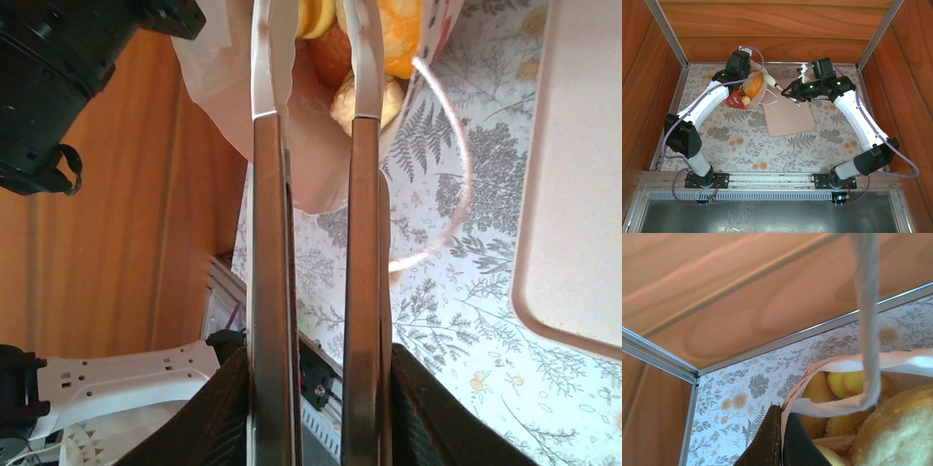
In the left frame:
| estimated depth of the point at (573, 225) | 12.0 inches. |
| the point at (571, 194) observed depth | 12.1 inches. |
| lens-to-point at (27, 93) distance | 6.6 inches. |
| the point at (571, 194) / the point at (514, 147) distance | 2.6 inches. |
